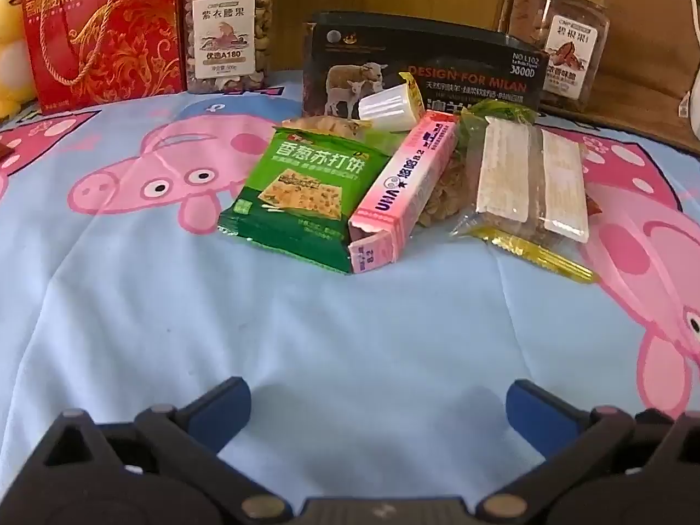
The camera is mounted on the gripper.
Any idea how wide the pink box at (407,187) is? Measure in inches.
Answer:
Somewhere near 1.1 in.
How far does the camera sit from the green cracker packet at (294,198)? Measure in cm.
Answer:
I'd say 19.3 cm.
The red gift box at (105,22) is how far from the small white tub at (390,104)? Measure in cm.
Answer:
I get 32.7 cm.
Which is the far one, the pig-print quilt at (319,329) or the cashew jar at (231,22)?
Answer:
It would be the cashew jar.
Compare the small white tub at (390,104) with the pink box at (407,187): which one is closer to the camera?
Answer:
The pink box is in front.
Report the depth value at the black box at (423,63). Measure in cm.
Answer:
28.7 cm from the camera.
